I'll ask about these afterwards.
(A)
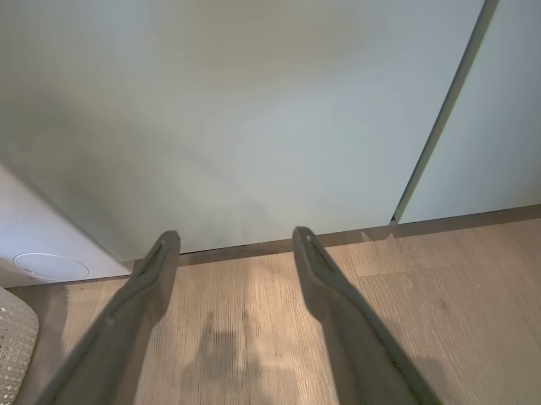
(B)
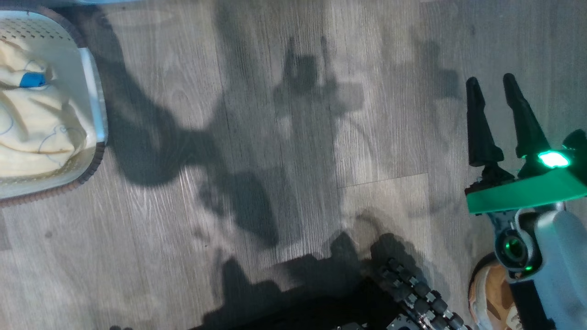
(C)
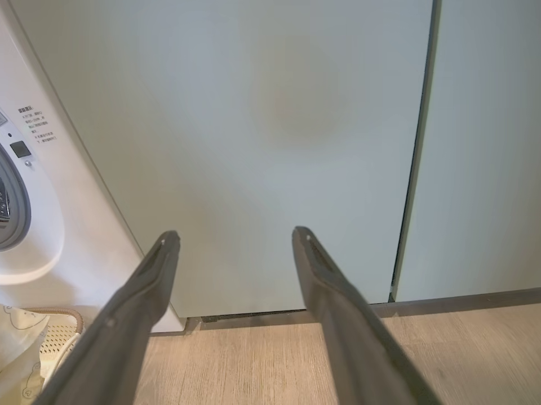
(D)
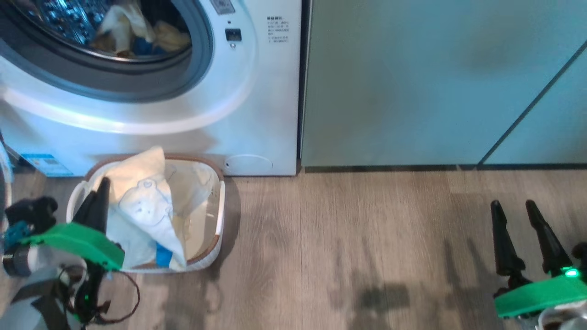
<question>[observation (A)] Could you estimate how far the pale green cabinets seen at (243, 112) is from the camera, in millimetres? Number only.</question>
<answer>230</answer>
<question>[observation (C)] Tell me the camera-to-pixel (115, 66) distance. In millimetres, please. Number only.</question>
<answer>277</answer>
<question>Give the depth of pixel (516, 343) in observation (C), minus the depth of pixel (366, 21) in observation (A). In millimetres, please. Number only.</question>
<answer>342</answer>
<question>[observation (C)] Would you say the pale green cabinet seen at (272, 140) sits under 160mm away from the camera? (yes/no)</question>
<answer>no</answer>
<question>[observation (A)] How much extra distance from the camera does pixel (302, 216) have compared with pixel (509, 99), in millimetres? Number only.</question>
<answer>102</answer>
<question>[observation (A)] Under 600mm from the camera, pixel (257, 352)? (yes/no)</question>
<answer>yes</answer>
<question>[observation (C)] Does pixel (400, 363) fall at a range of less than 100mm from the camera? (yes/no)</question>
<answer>yes</answer>
